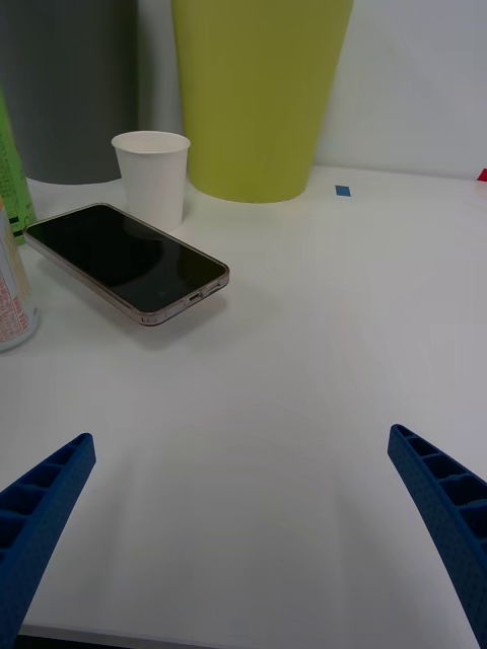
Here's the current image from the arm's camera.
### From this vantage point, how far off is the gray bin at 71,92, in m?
0.429

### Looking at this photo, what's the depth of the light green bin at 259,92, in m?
0.400

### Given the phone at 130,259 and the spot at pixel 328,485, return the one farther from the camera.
phone at 130,259

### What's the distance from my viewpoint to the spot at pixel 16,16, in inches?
14.7

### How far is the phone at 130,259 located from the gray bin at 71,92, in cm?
27.0

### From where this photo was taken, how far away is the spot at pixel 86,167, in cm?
48.6

